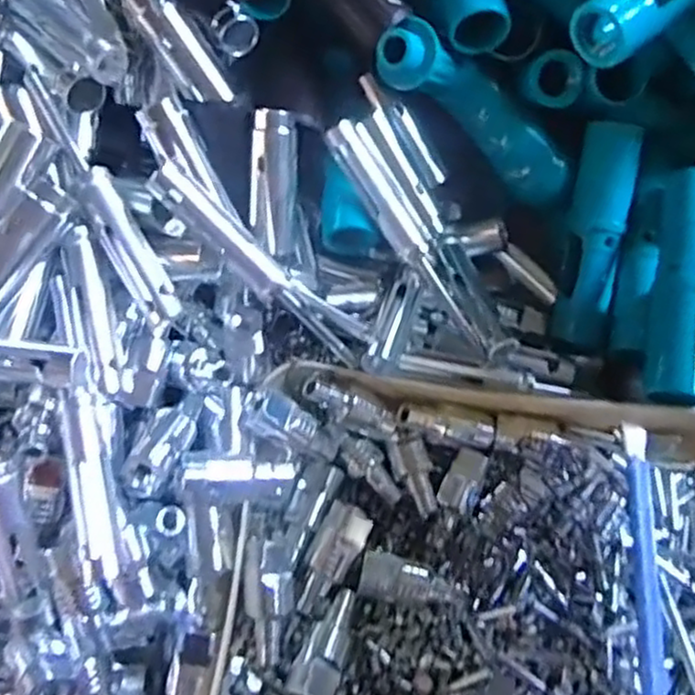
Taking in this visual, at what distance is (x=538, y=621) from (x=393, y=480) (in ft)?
0.301

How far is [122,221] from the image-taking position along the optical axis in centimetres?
31.5

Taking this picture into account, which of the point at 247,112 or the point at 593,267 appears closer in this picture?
the point at 247,112

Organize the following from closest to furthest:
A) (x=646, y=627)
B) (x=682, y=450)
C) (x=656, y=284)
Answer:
(x=646, y=627) < (x=656, y=284) < (x=682, y=450)

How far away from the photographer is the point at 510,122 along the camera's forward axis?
0.376 m

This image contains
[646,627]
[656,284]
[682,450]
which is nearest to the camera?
[646,627]

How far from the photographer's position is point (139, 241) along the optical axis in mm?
320

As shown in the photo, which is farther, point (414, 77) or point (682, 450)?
point (682, 450)

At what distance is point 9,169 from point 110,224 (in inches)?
1.91

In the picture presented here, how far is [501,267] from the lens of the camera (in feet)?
1.399

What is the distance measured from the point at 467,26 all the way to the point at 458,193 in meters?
0.115

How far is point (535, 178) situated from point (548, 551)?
19.5cm

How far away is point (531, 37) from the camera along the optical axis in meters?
0.352

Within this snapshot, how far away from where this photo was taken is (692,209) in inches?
13.79

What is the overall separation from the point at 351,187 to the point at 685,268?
168 millimetres

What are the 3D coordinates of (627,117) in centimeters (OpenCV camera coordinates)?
(15.4, -12.7, 38.3)

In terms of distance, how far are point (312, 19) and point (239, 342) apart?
20.2 cm

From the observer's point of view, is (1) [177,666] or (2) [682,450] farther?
(2) [682,450]

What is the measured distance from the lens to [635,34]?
0.952 feet

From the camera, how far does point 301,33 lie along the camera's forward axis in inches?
16.02

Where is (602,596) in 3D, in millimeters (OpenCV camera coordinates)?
(122, 118, 352)

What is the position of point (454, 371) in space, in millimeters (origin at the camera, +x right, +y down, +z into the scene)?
(52, 11, 352)

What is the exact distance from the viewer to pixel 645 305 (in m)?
0.362
